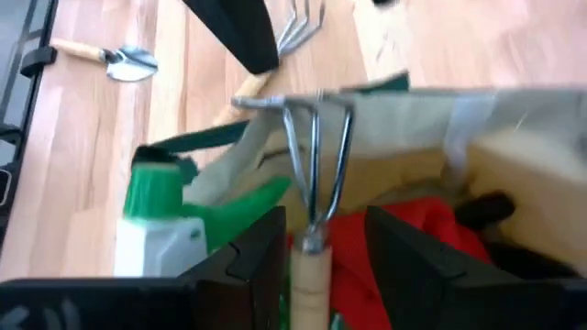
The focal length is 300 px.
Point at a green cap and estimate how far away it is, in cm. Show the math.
Position in the image: (153, 202)
Endpoints: (153, 163), (153, 219)
Size in the image = 219 - 163 = 56 px
True size: about 1.7 cm
Depth = focal length * true size / size in the image = 300 * 1.7 / 56 = 9.1 cm
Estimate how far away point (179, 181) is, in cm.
9.4
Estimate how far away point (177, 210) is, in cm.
9.4
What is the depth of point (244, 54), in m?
0.09
